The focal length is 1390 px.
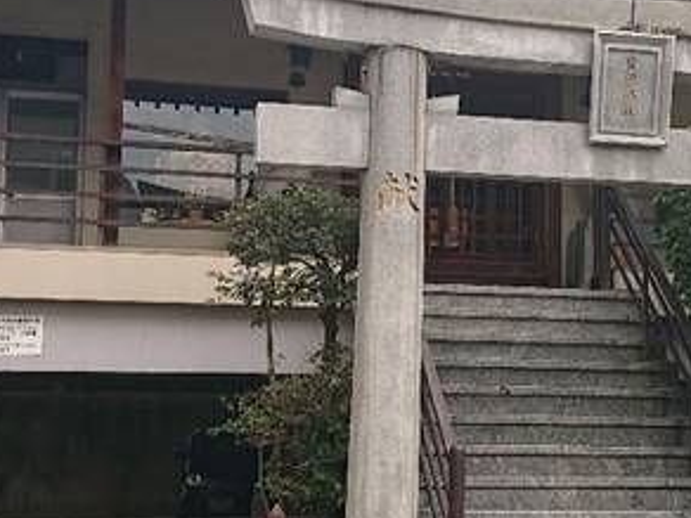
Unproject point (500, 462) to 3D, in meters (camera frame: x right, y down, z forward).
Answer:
(1.21, 1.59, 10.84)

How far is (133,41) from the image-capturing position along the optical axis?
15.8m

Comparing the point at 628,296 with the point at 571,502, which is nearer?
the point at 571,502

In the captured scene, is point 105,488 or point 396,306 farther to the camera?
point 105,488

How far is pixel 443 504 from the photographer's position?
989cm

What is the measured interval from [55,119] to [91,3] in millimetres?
1352

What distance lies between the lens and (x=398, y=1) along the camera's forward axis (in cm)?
903

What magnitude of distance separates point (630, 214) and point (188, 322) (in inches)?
173

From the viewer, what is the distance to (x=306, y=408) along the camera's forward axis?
1056cm

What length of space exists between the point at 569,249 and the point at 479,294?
97.3 inches

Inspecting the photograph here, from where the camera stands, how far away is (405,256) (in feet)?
29.5

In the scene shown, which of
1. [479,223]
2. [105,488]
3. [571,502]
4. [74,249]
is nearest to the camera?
[571,502]

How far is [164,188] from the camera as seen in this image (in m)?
16.1

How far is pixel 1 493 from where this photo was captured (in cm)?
2583

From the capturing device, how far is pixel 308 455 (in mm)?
10596

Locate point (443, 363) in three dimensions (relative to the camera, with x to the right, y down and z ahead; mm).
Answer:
(851, 897, 11975)

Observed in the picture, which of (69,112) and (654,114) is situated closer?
(654,114)

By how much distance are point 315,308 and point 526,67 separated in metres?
3.76

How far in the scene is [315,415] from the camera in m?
10.5

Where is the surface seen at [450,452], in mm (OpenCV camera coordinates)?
(711, 1302, 9340)

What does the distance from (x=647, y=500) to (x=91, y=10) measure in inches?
336

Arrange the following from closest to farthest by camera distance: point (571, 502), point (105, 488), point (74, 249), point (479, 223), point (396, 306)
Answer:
1. point (396, 306)
2. point (571, 502)
3. point (74, 249)
4. point (479, 223)
5. point (105, 488)

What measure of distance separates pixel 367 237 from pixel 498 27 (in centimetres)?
170
